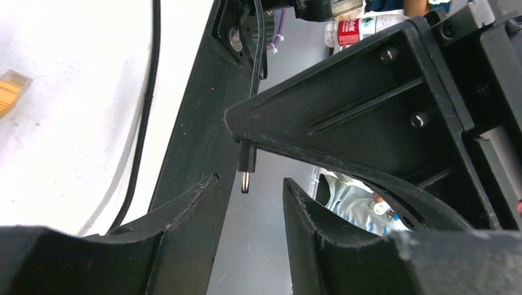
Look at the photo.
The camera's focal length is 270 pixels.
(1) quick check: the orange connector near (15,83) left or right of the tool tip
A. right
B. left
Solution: B
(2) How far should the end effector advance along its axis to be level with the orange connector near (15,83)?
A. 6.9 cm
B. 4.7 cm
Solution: B
